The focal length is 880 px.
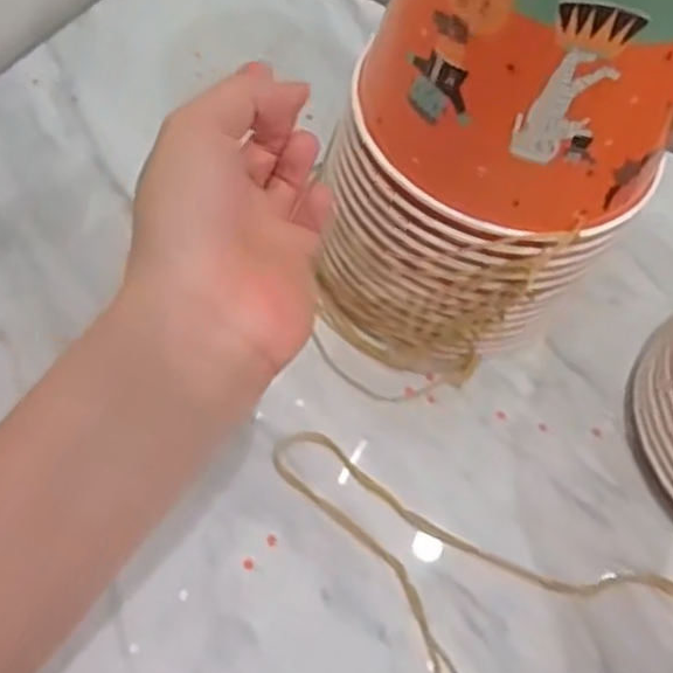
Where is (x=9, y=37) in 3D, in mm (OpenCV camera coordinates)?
(-236, -216, 602)

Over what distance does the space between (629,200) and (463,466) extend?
16.4 cm

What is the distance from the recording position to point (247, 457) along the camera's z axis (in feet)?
1.523

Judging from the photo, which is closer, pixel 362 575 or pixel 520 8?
pixel 520 8

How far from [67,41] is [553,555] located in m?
0.450

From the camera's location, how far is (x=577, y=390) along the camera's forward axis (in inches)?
20.87

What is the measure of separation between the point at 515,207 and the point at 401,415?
0.145 meters

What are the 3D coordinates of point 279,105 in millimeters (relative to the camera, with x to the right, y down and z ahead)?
(-21, -84, 314)

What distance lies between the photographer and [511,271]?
0.433 meters

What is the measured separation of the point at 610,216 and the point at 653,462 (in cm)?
14.5

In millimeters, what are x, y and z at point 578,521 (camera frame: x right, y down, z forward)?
(126, 96, 487)

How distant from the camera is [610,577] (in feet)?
1.554

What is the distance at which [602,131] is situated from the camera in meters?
0.374

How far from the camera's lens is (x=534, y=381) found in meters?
0.527

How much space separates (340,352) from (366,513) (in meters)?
0.095

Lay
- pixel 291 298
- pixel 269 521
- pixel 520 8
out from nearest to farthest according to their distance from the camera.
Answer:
1. pixel 291 298
2. pixel 520 8
3. pixel 269 521

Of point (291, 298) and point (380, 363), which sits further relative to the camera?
point (380, 363)

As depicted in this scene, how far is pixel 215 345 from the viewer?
0.267m

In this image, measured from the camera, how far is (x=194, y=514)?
44.9 centimetres

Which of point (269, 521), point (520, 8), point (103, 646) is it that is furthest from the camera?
point (269, 521)

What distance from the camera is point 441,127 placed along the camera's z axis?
1.283 feet

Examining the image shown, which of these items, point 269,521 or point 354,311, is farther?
point 354,311

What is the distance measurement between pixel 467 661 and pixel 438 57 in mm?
280
